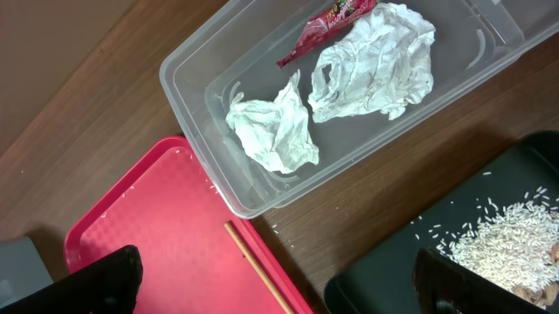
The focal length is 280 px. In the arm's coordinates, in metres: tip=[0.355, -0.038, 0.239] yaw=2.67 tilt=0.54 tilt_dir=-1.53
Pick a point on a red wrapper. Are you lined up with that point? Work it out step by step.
Red wrapper: at (338, 17)
Going straight down, the gripper lands at: (337, 194)
Offset right in the image: about 0.004 m
Offset up in the image: about 0.197 m
Image right, in the arm's axes = (cos(yaw), sin(yaw)) = (cos(2.67), sin(2.67)) = (-0.891, 0.454)
Image up, in the arm's axes = (-sin(yaw), cos(yaw)) = (-0.454, -0.891)
Move = offset right * image right + offset up * image up = 0.004 * (-0.891, 0.454) + 0.197 * (-0.454, -0.891) = (-0.093, -0.174) m
Goal = tip + move = (0.355, -0.038) + (-0.093, -0.174) = (0.262, -0.212) m
Length of the move = sqrt((-0.093)^2 + (-0.174)^2) = 0.197 m
Lined up (within 0.02 m)? 0.197 >= 0.02, so no
